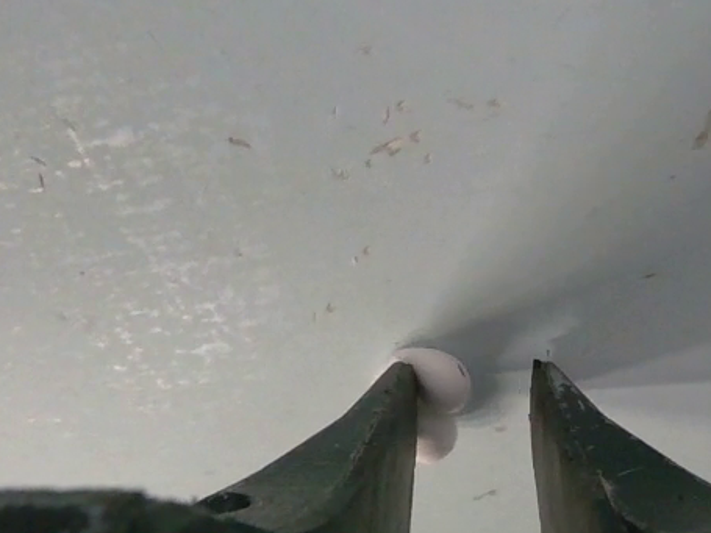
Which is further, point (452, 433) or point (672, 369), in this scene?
point (452, 433)

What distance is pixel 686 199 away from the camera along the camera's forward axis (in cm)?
11.3

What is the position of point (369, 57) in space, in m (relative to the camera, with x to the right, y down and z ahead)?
(0.003, -0.035, 0.116)

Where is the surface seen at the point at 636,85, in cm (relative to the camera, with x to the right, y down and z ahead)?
(4.6, -3.0, 10.5)

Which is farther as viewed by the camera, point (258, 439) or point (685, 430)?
point (258, 439)

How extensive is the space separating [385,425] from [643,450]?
1.52 inches

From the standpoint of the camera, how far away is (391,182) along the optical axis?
5.06 inches

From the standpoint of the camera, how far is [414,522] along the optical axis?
0.19 m

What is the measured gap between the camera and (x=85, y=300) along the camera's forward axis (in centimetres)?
17.0

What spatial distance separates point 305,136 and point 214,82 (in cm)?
1.8

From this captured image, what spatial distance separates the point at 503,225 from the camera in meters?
0.13

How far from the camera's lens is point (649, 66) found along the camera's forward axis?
0.10 m

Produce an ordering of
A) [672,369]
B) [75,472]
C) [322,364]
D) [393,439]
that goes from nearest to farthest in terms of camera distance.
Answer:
[393,439] < [672,369] < [322,364] < [75,472]

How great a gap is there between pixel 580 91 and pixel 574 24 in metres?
0.01

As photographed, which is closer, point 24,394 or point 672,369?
point 672,369

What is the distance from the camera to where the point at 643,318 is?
0.13 meters

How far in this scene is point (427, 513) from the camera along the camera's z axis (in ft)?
0.61

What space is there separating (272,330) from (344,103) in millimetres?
59

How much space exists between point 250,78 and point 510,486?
116mm

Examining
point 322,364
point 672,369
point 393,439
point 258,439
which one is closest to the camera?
point 393,439

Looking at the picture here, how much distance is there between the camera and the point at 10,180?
0.507ft

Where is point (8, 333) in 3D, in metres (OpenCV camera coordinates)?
(-0.085, 0.017, 0.185)

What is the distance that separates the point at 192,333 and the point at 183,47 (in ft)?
0.23
